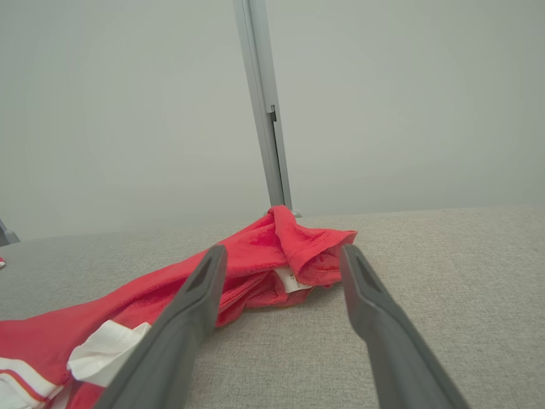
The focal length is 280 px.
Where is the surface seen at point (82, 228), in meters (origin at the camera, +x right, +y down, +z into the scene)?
(-0.630, 0.079, 0.928)

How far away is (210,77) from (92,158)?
426 mm

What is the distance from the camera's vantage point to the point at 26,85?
75.5 centimetres

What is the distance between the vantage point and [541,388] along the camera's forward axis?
0.156 meters

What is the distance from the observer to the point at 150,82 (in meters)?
0.696

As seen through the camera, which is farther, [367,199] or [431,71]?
[367,199]

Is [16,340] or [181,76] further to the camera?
[181,76]

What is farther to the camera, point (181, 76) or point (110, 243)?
point (181, 76)

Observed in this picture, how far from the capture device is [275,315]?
9.47 inches

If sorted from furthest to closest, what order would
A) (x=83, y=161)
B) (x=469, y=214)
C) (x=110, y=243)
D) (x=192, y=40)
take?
(x=83, y=161) > (x=192, y=40) > (x=110, y=243) > (x=469, y=214)

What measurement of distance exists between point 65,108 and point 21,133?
0.620 ft

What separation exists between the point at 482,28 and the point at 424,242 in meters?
0.469

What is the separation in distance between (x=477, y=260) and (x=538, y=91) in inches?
19.35

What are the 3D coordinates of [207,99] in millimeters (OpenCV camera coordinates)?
(-154, -247, 688)

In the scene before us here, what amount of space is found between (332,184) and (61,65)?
737 mm

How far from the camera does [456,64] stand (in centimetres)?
54.9

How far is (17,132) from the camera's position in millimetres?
820

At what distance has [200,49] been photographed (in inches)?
25.39

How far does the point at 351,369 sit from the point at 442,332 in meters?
0.079

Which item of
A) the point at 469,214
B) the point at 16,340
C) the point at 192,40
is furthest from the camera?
the point at 192,40

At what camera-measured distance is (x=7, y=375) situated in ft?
0.668

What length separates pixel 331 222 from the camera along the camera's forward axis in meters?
0.404

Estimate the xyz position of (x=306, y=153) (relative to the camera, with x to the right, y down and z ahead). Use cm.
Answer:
(8.1, -12.2, 68.1)
